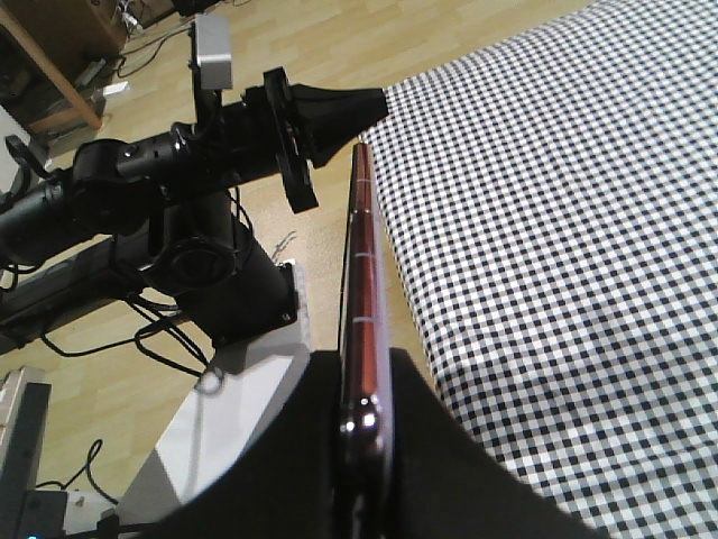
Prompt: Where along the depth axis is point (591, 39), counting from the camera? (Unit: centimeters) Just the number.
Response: 112.4

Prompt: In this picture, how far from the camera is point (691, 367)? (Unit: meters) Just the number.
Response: 0.675

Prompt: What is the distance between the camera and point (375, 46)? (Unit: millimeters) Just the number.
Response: 2356

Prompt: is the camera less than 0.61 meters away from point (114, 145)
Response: yep

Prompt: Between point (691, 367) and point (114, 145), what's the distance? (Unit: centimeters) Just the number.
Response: 67.7

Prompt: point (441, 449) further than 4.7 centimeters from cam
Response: yep

